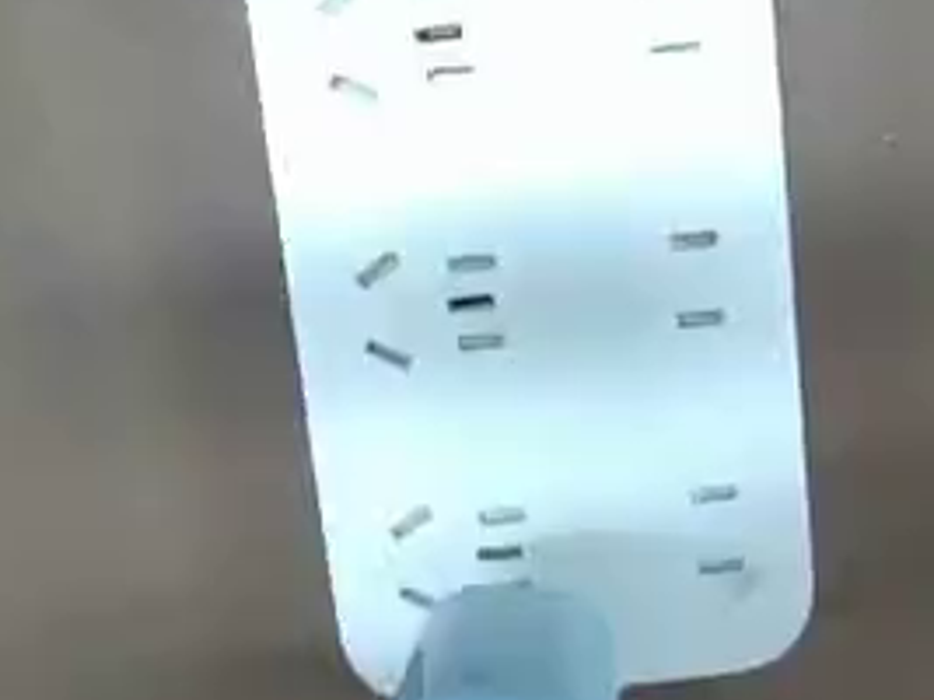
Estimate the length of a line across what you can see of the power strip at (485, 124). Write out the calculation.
Real size: about 7.9 cm
Endpoints: (267, 142), (776, 102)
Size in the image = sqrt((776 - 267)^2 + (142 - 102)^2) = 511 px
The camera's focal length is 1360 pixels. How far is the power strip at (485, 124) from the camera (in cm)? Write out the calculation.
Depth = focal length * real size / size in the image = 1360 * 7.9 / 511 = 21.0 cm
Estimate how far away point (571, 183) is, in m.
0.211
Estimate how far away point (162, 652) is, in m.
0.249
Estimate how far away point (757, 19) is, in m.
0.207
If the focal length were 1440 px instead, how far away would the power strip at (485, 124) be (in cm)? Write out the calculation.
Depth = focal length * real size / size in the image = 1440 * 7.9 / 511 = 22.3 cm
